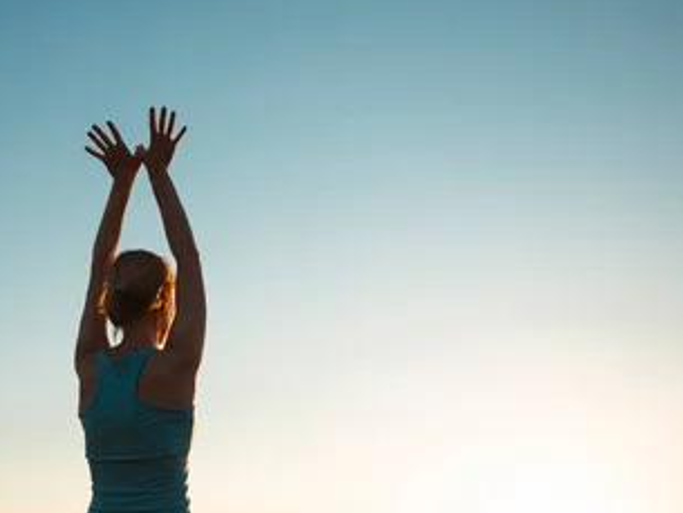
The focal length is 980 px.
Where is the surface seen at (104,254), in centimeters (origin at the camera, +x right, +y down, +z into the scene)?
(-132, -1, 535)

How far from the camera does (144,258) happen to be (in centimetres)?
450

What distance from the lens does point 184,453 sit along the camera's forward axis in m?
4.40

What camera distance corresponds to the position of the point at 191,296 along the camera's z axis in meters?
4.39

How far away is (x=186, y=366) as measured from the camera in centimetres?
429

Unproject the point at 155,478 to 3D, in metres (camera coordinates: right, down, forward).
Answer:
(-0.84, 1.00, 4.31)

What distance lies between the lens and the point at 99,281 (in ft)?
16.9

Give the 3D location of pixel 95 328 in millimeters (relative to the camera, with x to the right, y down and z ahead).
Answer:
(-1251, 363, 4869)

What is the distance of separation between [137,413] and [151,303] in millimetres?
542

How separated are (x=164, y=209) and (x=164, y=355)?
0.86 metres

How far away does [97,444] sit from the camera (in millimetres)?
4375

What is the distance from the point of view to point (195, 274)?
4498 mm

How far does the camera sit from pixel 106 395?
435cm

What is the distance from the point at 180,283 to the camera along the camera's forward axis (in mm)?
4456

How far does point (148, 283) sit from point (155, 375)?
450mm
